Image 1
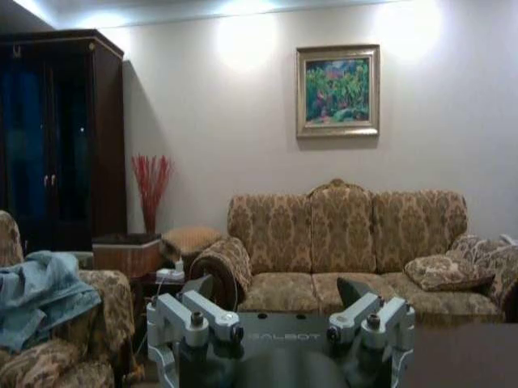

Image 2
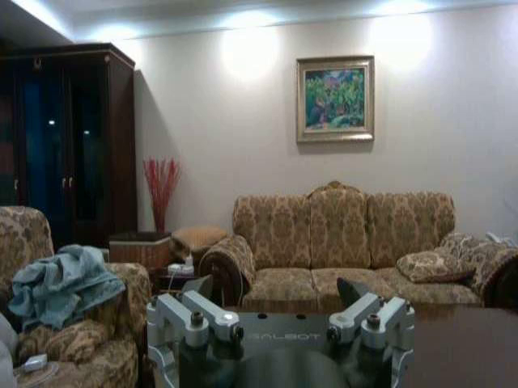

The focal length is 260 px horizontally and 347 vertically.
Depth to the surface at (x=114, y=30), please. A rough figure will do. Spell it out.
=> two hundred ninety-nine centimetres
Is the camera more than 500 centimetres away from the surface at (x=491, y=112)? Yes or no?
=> no
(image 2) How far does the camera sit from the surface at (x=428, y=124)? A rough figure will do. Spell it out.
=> two hundred sixty-seven centimetres
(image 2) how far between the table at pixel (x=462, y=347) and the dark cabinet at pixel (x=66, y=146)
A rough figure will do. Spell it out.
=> three hundred twenty-nine centimetres
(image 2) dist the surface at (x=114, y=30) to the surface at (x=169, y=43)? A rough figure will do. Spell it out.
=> sixty-seven centimetres
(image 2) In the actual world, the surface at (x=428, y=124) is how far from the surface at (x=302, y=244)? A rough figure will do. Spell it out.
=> one hundred sixty-one centimetres
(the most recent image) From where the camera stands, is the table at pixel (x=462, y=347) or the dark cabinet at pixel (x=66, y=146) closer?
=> the table
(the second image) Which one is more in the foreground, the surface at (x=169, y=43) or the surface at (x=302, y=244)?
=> the surface at (x=302, y=244)
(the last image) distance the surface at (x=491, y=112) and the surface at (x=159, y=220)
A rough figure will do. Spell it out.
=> three hundred forty-six centimetres
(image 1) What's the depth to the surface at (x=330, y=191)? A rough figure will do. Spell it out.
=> two hundred thirty-six centimetres
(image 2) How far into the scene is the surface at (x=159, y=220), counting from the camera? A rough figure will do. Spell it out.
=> two hundred seventy-five centimetres
